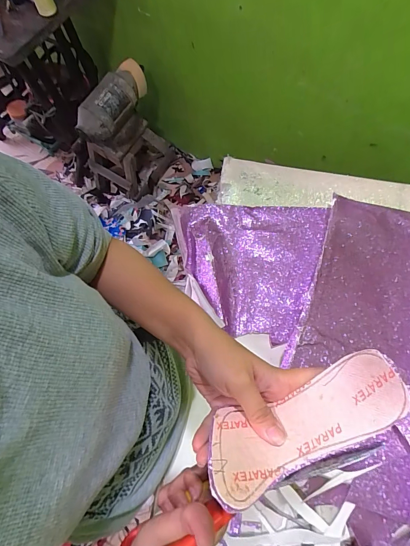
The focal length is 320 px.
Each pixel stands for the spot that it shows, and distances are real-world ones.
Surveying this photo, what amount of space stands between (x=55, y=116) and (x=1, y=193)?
1200 mm

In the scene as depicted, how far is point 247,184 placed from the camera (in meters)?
0.614

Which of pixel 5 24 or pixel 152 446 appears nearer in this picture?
pixel 152 446

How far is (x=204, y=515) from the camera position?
211mm

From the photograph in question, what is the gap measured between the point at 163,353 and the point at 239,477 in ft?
0.820

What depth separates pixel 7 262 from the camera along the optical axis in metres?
0.209

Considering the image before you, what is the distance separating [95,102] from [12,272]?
984mm

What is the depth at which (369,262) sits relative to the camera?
20.83 inches

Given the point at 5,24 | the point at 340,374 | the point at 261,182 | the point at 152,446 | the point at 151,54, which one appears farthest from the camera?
the point at 151,54

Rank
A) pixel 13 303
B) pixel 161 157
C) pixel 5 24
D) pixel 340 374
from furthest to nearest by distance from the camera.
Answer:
pixel 161 157, pixel 5 24, pixel 340 374, pixel 13 303

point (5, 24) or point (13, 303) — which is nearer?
point (13, 303)

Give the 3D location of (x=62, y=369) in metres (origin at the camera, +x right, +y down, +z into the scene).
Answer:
(-0.105, 0.071, 0.234)

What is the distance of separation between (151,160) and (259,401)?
1.479 metres

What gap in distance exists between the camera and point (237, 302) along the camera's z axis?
554mm

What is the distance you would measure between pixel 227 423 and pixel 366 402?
0.103 metres

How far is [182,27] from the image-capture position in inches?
40.22

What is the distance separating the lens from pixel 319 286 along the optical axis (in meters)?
0.489

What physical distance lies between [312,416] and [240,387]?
5.8cm

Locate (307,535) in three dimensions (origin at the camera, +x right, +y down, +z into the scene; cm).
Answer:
(14.1, 36.1, 44.2)

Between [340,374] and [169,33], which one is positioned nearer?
[340,374]

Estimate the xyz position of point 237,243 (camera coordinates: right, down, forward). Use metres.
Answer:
(0.060, -0.055, 0.587)

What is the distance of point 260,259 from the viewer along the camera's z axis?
1.903 ft

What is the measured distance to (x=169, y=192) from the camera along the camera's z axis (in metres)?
1.496
